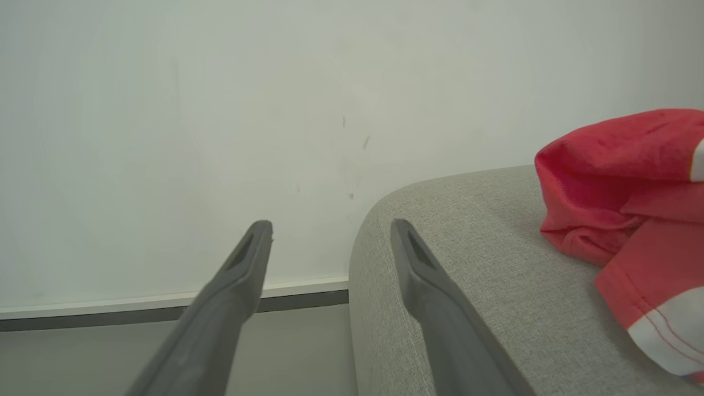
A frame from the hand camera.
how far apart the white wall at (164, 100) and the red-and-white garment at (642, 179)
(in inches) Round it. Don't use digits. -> Twenty inches.
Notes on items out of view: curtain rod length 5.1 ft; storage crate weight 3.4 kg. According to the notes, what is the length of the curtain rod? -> 5.1 ft
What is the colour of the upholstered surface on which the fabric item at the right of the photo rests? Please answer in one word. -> Grey
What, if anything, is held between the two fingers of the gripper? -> Nothing
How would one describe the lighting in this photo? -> Fairly even and moderately bright
